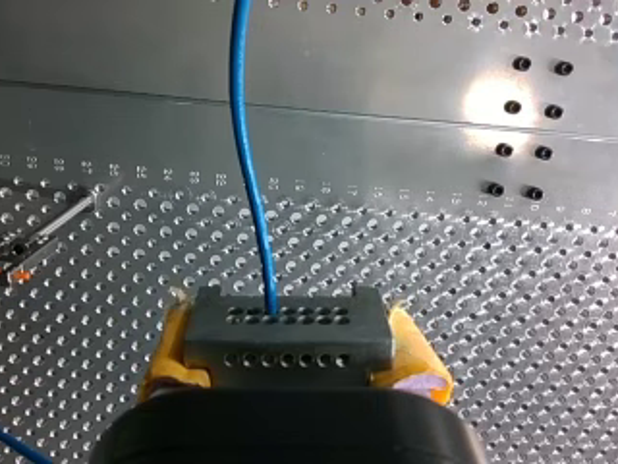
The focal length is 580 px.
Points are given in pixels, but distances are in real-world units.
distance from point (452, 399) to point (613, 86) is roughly 273 millimetres
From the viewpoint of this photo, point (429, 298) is 473 millimetres away.
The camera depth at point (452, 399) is 501 millimetres.
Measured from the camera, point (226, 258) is 454 millimetres away.
